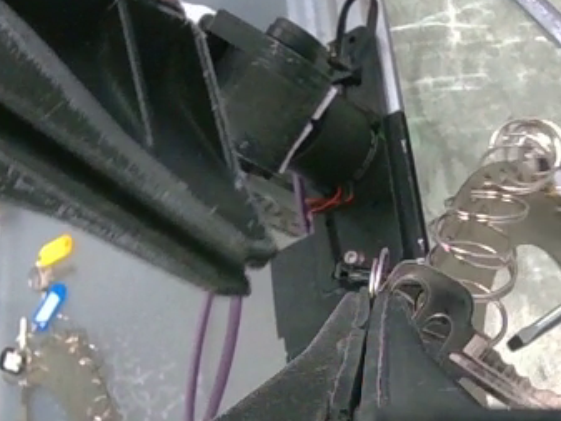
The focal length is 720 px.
Q: Measure how much further back point 54,262 is relative to point 135,137. Report lengths in cm.
A: ~56.1 cm
Q: Measure how much further back point 19,336 is relative to point 480,148. Report lengths in cm.
A: ~28.4 cm
Q: Measure how much further back point 89,152 is relative to point 332,386. Report lengths in cm.
A: ~7.5 cm
Q: Are the camera and point 523,67 separated by more than 80 cm? (yes/no)
A: no
